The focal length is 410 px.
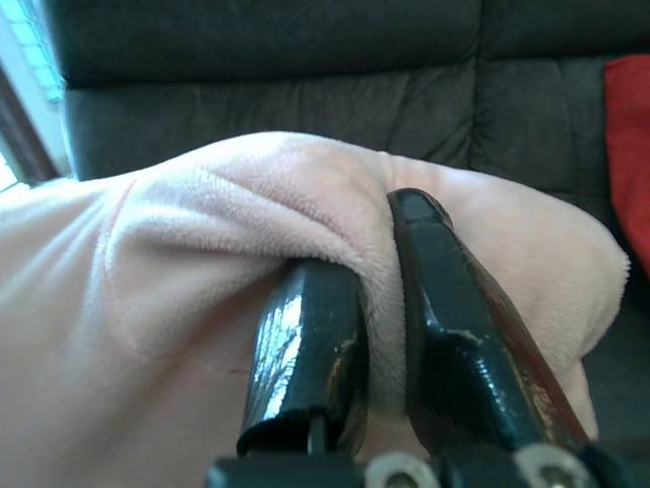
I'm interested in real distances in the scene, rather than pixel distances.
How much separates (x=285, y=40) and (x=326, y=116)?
0.116m

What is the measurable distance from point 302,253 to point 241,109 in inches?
23.38

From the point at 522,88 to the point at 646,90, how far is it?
0.453ft

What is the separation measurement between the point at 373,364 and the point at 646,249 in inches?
20.59

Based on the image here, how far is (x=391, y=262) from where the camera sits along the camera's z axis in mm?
66

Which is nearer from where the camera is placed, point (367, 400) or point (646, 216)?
point (367, 400)

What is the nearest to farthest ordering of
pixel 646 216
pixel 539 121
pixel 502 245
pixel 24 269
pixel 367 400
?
pixel 367 400 → pixel 502 245 → pixel 24 269 → pixel 646 216 → pixel 539 121

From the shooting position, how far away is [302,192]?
0.234ft

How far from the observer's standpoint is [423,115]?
59.0 cm

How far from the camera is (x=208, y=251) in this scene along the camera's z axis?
0.249 ft

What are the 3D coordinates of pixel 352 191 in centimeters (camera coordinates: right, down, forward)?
(0.5, -0.8, 7.3)

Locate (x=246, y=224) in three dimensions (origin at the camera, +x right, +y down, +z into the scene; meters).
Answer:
(-0.013, -0.002, 0.070)

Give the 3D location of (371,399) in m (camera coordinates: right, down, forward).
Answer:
(0.008, 0.027, 0.067)

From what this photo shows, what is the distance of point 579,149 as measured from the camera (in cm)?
55.1

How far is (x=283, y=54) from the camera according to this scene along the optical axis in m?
0.580

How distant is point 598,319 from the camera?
0.278ft

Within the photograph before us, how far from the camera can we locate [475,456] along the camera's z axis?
0.053m

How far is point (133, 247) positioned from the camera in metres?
0.084

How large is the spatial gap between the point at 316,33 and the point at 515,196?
21.09 inches

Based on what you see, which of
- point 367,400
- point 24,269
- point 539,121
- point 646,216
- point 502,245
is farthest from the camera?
point 539,121

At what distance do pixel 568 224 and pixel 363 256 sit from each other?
52 millimetres

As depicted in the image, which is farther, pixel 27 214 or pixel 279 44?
pixel 279 44

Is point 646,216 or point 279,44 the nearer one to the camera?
point 646,216
